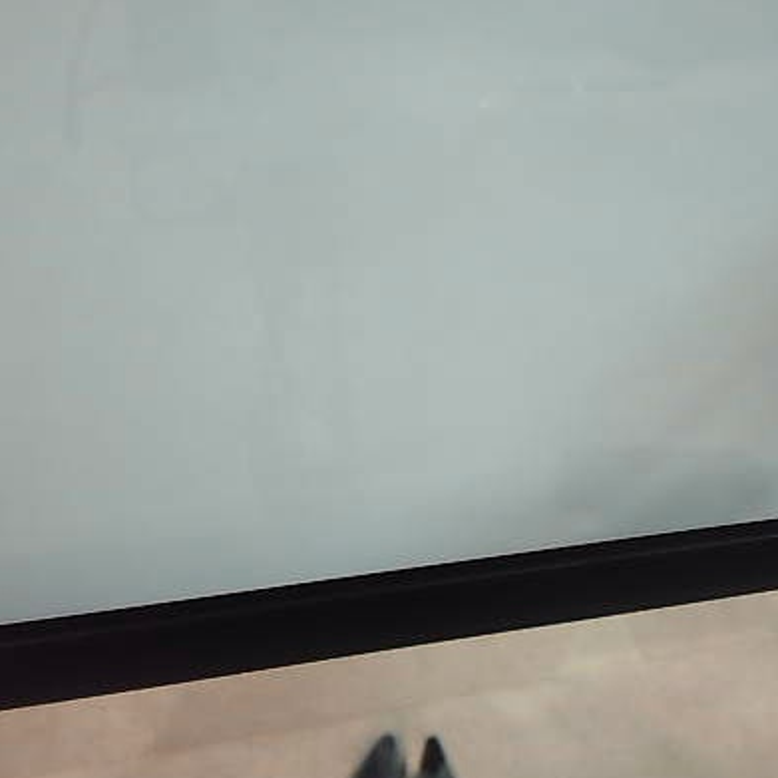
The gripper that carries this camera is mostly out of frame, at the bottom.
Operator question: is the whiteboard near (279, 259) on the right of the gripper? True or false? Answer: False
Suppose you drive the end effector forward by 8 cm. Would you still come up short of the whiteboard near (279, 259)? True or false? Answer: True
